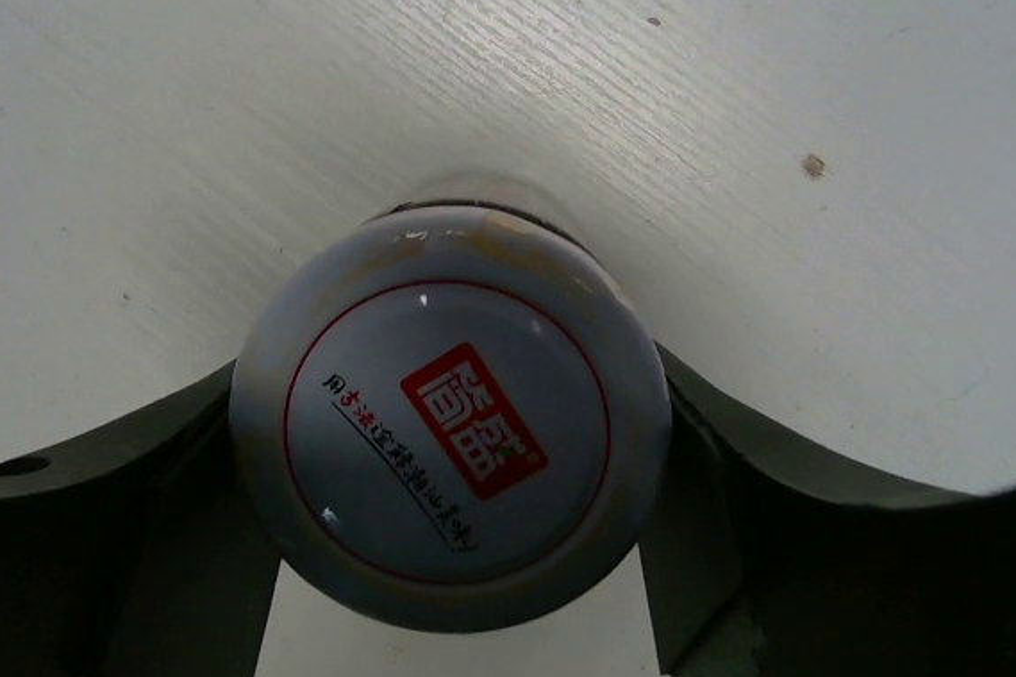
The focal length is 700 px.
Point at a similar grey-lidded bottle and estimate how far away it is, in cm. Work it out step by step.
Location: (450, 408)
Edge pixels: (273, 538), (630, 307)
Span in the image = sqrt((630 - 273)**2 + (538 - 307)**2) = 425 px
Real span ~ 6.0 cm
Depth = focal length * real span / span in the image = 700 * 6.0 / 425 = 9.9 cm
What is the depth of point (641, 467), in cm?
9.5
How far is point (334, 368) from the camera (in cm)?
9.2
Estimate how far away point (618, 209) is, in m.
0.18
